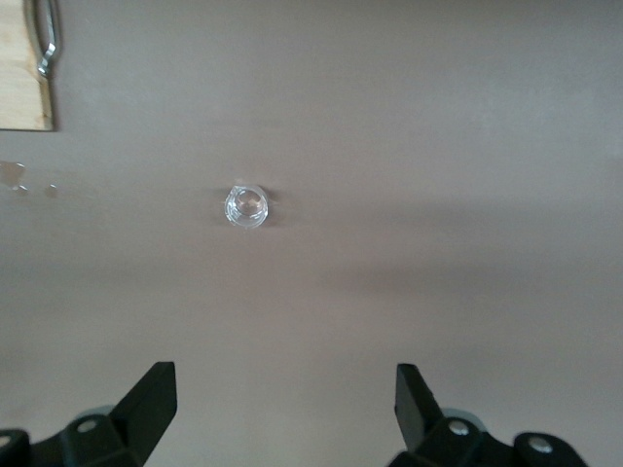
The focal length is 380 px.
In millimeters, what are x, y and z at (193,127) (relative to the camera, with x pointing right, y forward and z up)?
(-150, 467, 133)

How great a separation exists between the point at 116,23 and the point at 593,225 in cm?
66.6

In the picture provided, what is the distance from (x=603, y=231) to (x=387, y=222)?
0.304 m

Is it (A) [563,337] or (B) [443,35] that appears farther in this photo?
(A) [563,337]

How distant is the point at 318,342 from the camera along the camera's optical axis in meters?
0.546

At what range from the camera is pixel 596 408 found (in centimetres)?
58.9

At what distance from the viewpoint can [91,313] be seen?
0.522 m

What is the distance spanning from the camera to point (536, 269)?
1.741 feet

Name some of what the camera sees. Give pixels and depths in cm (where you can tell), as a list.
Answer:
- small clear glass (245,206)
- wooden cutting board (24,92): 43.3 cm

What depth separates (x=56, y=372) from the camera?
54.2 centimetres

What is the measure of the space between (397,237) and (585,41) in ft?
1.087

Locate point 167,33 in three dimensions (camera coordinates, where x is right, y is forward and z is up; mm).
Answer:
(-172, 440, 238)

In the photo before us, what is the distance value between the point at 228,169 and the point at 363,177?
17.4cm

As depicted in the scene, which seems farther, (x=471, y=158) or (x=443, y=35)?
(x=471, y=158)

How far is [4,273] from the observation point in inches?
19.83

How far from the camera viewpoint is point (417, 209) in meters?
0.503

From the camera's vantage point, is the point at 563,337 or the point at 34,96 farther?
the point at 563,337

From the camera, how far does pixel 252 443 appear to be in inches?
22.97
